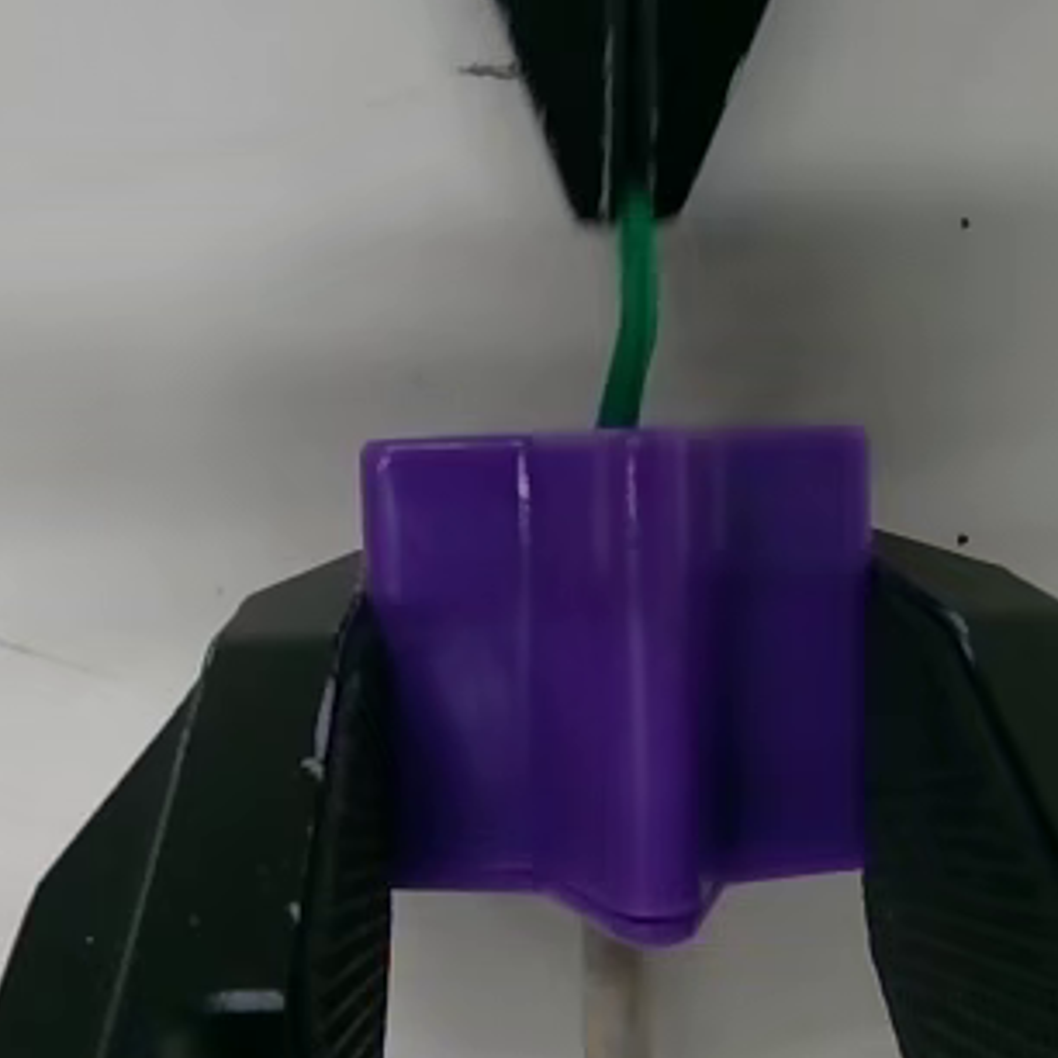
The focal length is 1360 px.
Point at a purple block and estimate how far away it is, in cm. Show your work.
Pixel: (620, 613)
Edge pixels: (615, 433), (623, 934)
Apparent span = sqrt((623 - 615)^2 + (934 - 433)^2) = 501 px
Physical span: about 3.0 cm
Distance from the camera = focal length * physical span / apparent span = 1360 * 3.0 / 501 = 8.1 cm
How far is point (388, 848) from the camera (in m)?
0.08
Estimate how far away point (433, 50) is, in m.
0.10
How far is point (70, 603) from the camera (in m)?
0.10
